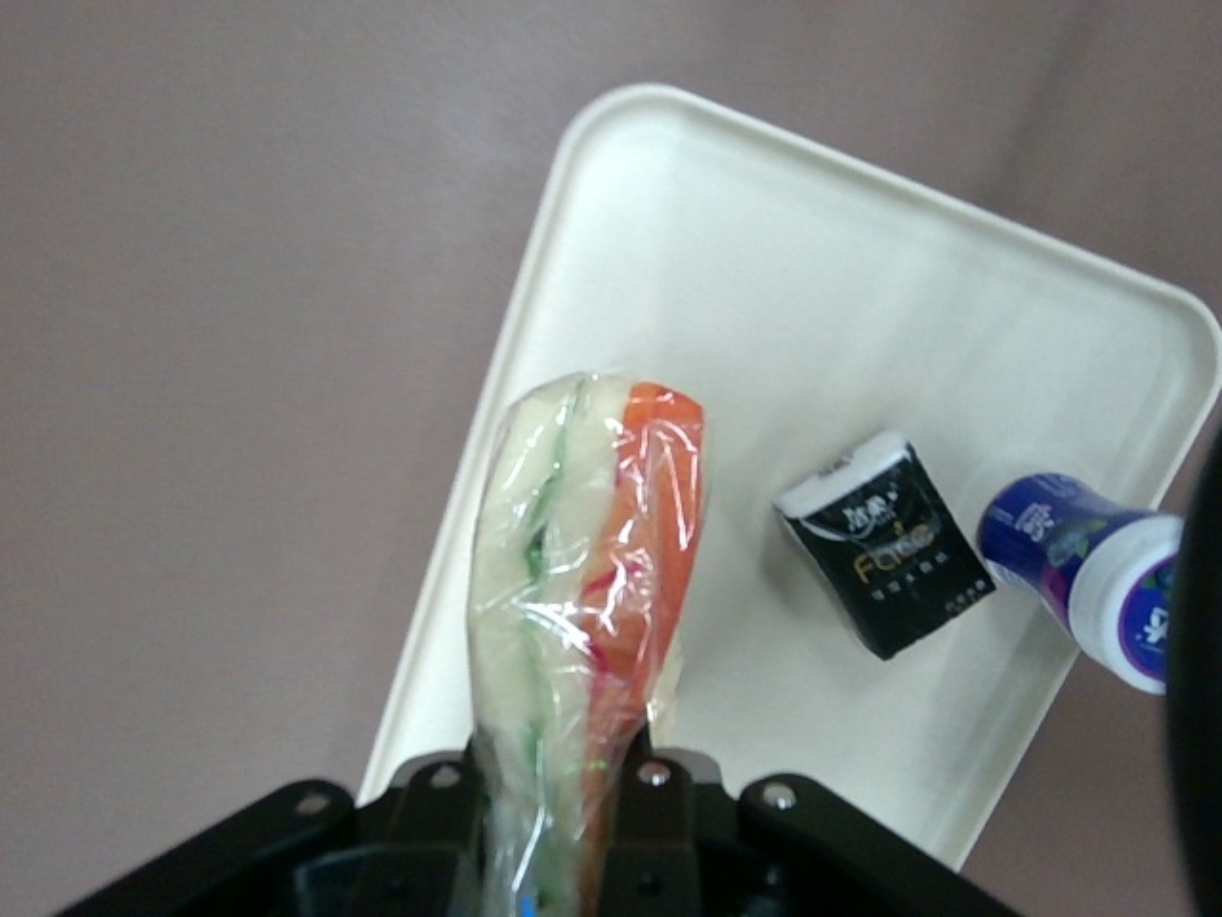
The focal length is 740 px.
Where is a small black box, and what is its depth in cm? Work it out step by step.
Pixel: (884, 543)
Endpoints: (836, 465), (939, 628)
Apparent size = sqrt((939 - 836)^2 + (628 - 465)^2) = 193 px
Actual size: about 7.4 cm
Distance from the camera = focal length * actual size / apparent size = 740 * 7.4 / 193 = 28.4 cm
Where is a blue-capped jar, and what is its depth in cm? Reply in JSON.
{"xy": [1098, 574], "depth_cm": 23.0}
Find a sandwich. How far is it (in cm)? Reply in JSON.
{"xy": [583, 574], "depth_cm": 13.1}
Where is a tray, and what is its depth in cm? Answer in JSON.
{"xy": [764, 344], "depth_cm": 28.1}
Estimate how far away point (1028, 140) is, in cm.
26.6
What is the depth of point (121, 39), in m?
0.253
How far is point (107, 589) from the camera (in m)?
0.300
